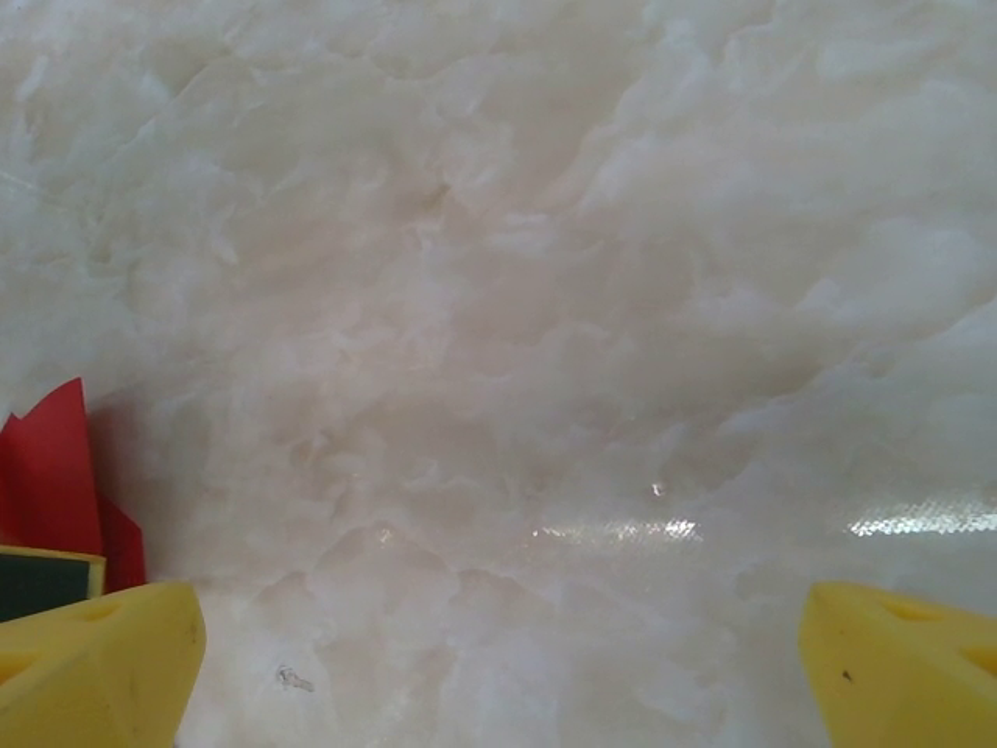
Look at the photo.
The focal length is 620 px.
Where does the red paper @ x=53, y=510 sit, left or right, with respect to the gripper? left
How far in the gripper's pointing direction does the red paper @ x=53, y=510 lie beyond the fingertips, in centimeters? Say it as you would aloud. ten centimetres
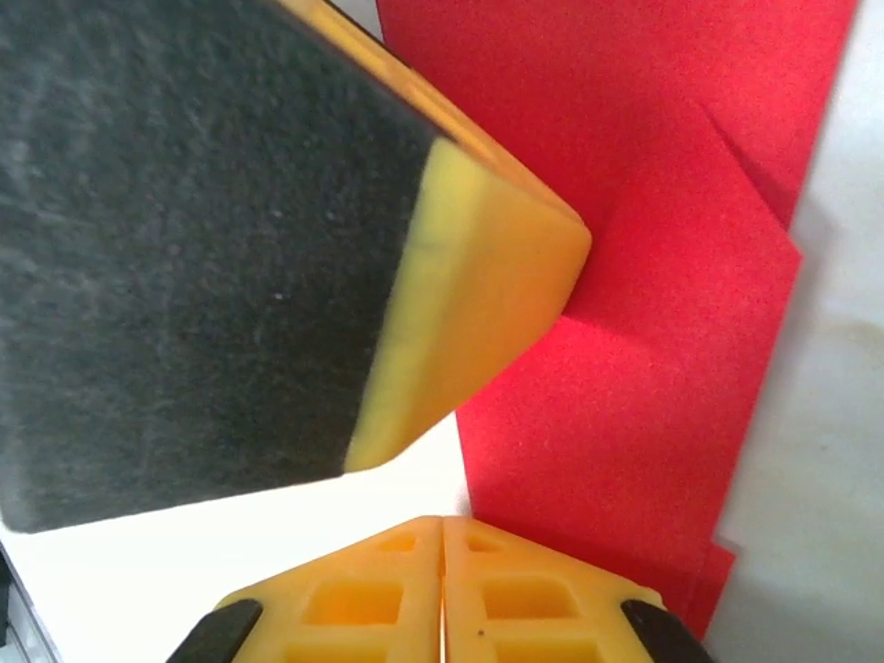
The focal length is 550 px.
Where does the red paper @ x=602, y=442 sit, left or right, with respect to the gripper? right
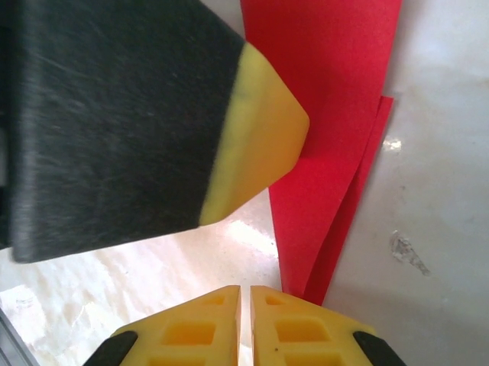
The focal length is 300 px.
Where does the red paper @ x=328, y=47 sit, left or right, with respect to the gripper? right
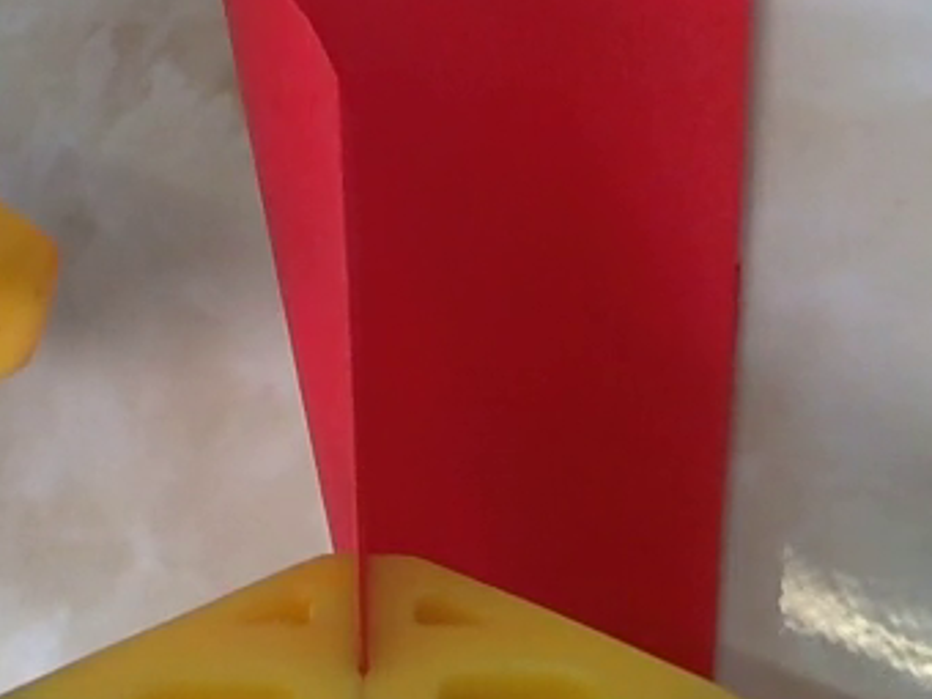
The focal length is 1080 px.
Where does the red paper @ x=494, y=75 sit, left or right, with respect to the gripper? right
